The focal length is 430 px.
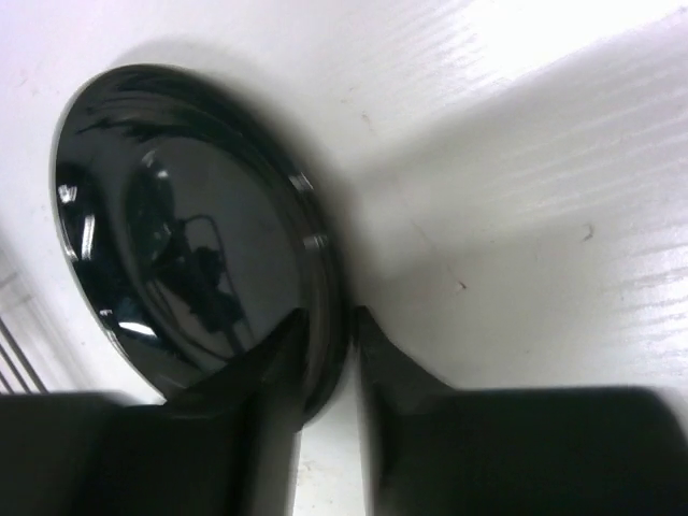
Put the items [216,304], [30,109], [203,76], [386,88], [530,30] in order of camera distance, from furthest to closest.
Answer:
1. [30,109]
2. [216,304]
3. [203,76]
4. [386,88]
5. [530,30]

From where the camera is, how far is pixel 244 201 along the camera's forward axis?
0.463 feet

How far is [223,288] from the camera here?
0.529 feet

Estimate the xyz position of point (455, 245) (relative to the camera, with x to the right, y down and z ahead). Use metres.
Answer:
(0.031, -0.004, 0.123)

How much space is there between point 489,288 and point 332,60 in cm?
7.9

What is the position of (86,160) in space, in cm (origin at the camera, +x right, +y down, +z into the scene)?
(-10.4, -4.0, 16.9)

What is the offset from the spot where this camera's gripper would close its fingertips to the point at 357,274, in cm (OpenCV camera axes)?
(0.9, -1.5, -0.6)

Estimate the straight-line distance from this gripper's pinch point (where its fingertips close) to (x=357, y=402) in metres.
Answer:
0.04

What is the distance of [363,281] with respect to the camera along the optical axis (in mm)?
143

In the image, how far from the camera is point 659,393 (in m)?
0.11

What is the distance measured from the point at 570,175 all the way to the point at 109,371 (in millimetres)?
273

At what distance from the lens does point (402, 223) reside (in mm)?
128

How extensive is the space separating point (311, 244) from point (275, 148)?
0.104ft

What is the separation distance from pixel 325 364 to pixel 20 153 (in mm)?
193

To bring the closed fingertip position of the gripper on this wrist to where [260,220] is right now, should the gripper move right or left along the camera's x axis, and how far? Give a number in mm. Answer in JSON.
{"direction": "left", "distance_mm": 23}

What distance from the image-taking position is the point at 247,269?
15.2 cm

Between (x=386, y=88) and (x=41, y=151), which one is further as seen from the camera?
(x=41, y=151)

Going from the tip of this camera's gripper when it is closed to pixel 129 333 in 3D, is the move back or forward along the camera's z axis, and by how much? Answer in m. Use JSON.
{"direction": "forward", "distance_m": 0.048}

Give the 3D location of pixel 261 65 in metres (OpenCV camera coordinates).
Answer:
(-0.026, -0.060, 0.129)

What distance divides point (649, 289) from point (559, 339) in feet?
0.09

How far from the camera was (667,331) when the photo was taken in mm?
105

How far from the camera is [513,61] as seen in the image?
98 millimetres

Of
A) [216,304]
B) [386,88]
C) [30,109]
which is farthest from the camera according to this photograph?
[30,109]

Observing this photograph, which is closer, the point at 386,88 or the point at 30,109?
the point at 386,88

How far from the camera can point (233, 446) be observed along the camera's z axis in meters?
0.06

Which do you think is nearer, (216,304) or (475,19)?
(475,19)
